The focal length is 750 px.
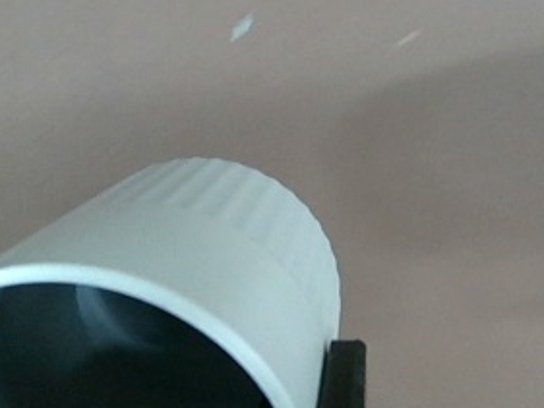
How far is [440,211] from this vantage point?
1.038 ft

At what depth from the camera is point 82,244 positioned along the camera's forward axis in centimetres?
13.5

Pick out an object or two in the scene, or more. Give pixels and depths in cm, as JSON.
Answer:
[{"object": "cup", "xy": [134, 356], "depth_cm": 21.6}]

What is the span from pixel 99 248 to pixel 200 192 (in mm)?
46

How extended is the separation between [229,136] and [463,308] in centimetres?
12.6

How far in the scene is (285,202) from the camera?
0.194 metres

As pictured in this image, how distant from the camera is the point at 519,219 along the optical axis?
1.022ft

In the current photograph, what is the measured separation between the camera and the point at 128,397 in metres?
0.207

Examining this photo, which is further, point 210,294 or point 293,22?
point 293,22

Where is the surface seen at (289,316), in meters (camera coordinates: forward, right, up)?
(0.144, 0.004, -0.020)

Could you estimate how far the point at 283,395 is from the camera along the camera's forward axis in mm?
126

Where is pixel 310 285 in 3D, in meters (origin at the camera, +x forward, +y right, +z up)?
(0.167, 0.009, -0.017)

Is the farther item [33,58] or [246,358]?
[33,58]

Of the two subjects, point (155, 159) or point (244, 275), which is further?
point (155, 159)

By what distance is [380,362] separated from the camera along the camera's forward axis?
1.122 ft

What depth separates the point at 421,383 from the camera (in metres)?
0.342

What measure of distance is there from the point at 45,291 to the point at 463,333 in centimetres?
19.5

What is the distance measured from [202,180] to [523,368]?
0.208 metres
